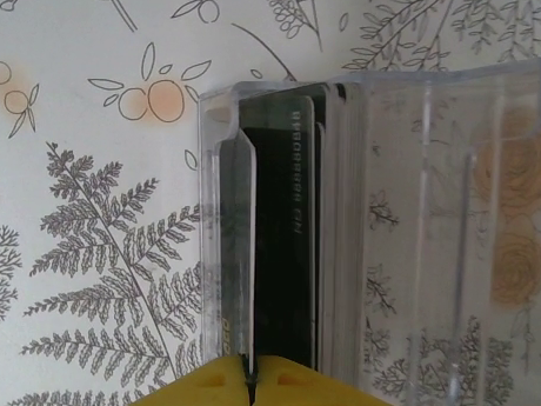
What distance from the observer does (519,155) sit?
17.5 cm

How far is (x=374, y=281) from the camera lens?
167 mm

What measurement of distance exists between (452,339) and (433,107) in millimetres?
88

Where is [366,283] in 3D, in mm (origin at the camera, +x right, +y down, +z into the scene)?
(34, 29, 166)

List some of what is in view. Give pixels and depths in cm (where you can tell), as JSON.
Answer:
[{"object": "clear plastic card holder", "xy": [453, 218]}, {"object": "dark grey credit cards", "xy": [282, 230], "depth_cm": 9.7}]

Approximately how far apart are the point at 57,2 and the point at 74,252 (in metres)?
0.07

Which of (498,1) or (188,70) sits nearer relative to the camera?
(188,70)

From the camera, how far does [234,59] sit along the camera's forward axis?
144mm

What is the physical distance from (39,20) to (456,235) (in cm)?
15.6

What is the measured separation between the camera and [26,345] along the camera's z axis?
13.9 centimetres

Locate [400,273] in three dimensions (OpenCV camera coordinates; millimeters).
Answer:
(47, 26, 169)

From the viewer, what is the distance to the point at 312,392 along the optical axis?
0.07 metres

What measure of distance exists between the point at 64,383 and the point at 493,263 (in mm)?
159

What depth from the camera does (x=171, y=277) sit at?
14.8 centimetres

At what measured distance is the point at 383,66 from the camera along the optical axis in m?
0.16

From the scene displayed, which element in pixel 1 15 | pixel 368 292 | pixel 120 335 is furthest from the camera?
pixel 368 292

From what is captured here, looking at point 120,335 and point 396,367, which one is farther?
point 396,367

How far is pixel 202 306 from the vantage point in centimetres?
15.2
